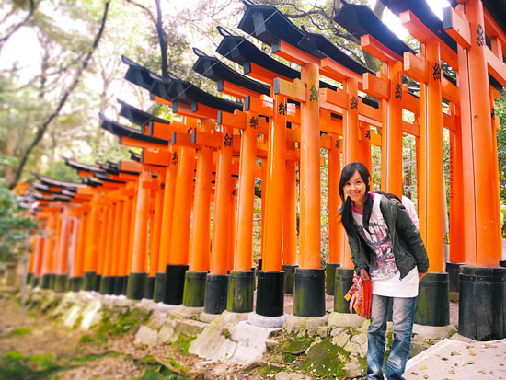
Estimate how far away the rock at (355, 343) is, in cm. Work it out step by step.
Opposite edges: (361, 332), (361, 357)
True span ≈ 30.1 cm
Span in pixels = 357 − 332 = 25 px
Focal length ≈ 390 px
Depth = focal length × true span ÷ span in pixels = 390 × 30.1 ÷ 25 = 469.6 cm
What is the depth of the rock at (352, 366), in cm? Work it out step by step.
Opposite edges: (342, 368), (365, 368)
True span ≈ 26.5 cm
Span in pixels = 365 − 342 = 23 px
Depth = focal length × true span ÷ span in pixels = 390 × 26.5 ÷ 23 = 449.3 cm
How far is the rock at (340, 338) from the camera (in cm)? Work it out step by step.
Opposite edges: (331, 338), (349, 338)
True span ≈ 22.4 cm
Span in pixels = 349 − 331 = 18 px
Depth = focal length × true span ÷ span in pixels = 390 × 22.4 ÷ 18 = 485.3 cm
